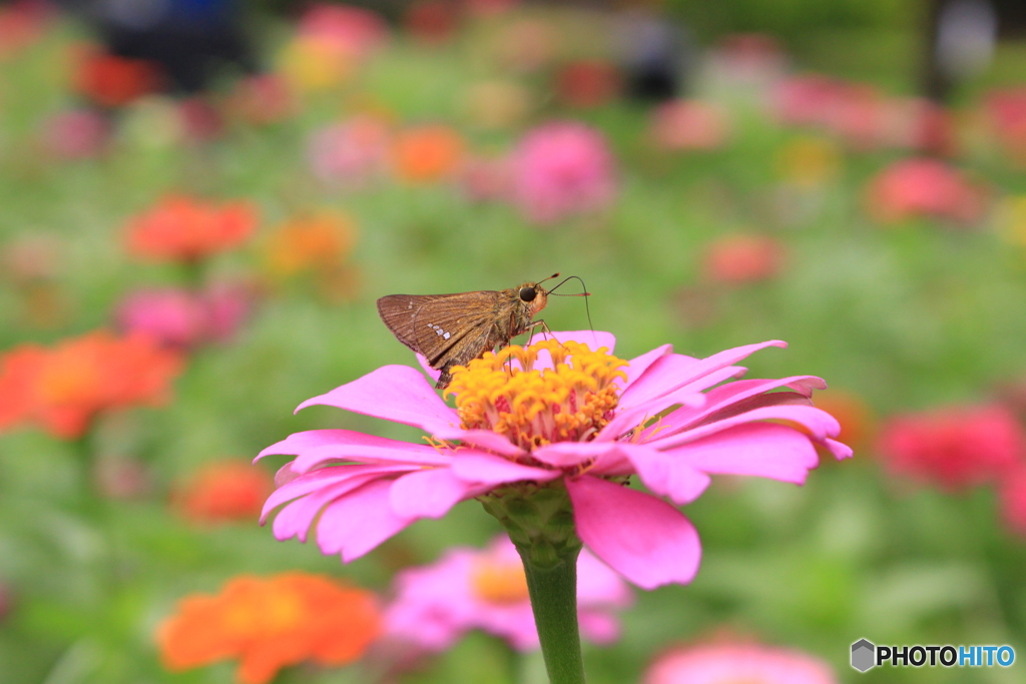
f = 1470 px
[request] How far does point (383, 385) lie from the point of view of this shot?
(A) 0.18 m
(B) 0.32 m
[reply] (A)
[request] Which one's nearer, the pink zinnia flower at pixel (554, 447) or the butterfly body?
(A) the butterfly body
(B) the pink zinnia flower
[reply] (B)
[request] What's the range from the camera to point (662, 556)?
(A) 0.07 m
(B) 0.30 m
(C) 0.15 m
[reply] (C)
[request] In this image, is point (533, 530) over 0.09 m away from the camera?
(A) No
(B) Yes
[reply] (B)
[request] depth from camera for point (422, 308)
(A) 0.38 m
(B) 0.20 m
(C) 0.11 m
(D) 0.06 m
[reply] (B)
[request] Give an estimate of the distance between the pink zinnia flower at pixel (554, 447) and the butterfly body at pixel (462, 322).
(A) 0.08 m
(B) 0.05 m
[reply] (B)
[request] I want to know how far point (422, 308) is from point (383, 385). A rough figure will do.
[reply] 0.02 m
